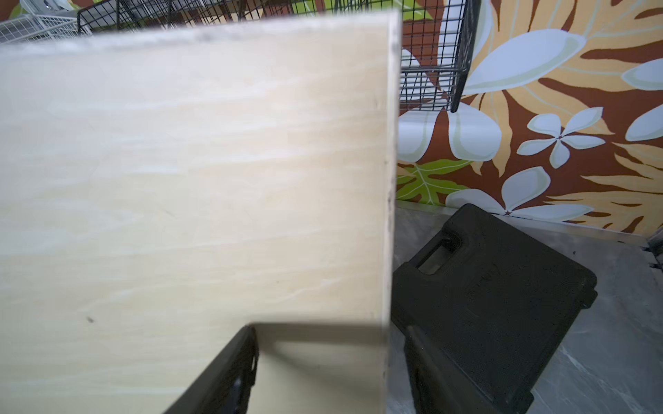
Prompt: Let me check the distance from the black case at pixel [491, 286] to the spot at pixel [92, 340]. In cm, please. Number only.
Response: 39.9

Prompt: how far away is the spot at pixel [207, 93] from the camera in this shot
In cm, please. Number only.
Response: 6.4

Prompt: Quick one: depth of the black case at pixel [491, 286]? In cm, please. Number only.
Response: 32.2

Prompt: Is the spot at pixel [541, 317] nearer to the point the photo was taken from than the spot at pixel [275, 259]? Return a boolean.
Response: False

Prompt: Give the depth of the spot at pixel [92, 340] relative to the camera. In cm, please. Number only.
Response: 10.2

